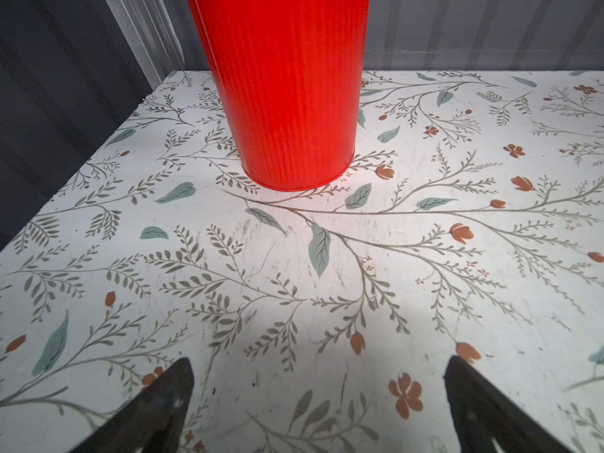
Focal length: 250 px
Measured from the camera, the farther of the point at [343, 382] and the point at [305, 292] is the point at [305, 292].
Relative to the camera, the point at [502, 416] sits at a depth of 0.063 m.
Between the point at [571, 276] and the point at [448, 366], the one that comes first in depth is the point at [448, 366].
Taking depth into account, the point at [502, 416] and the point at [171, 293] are 0.170 m apart.
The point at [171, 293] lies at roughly 0.166 m from the camera.
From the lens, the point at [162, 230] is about 0.198 m away.
